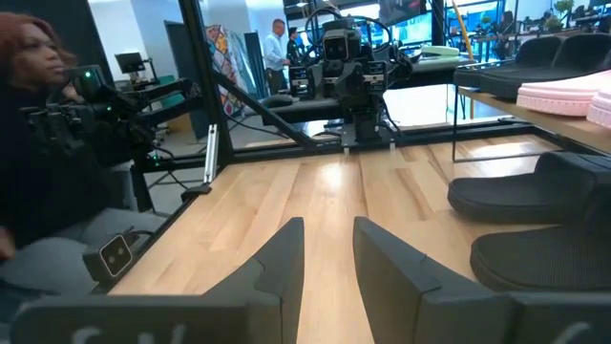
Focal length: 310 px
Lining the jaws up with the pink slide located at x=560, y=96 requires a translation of nine inches right and one inch up.
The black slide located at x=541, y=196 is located sixteen inches from the end effector's fingertips.
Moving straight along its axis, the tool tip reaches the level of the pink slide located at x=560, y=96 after eight inches.
